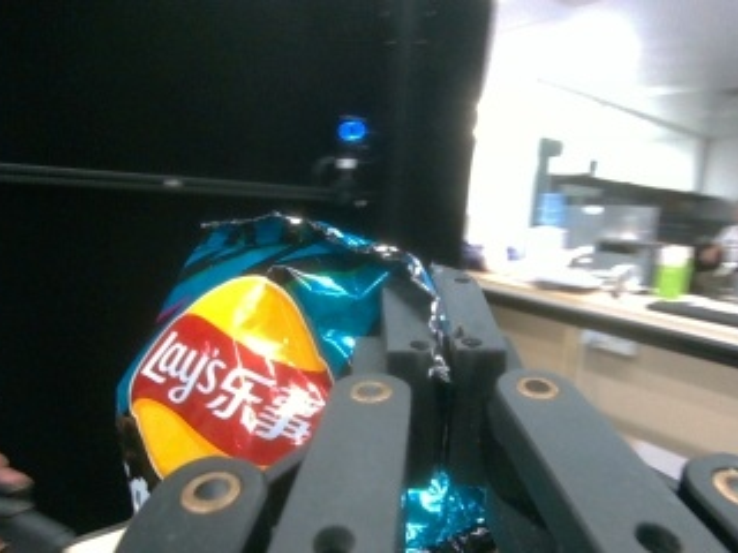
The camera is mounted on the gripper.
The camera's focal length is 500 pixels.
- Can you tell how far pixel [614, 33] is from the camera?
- 377.9 cm.
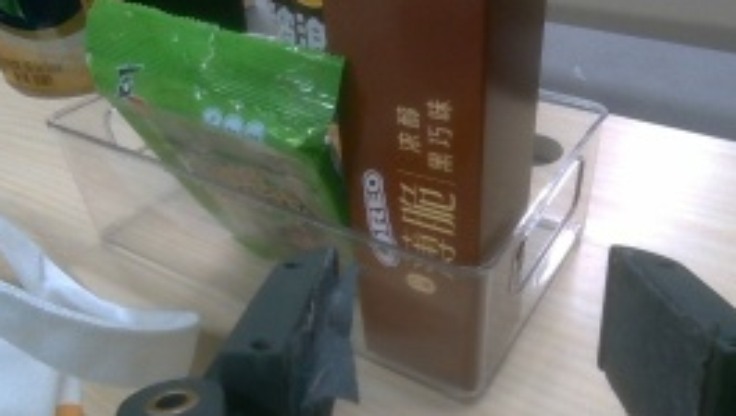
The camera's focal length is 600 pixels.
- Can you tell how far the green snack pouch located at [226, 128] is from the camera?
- 22.3 cm.
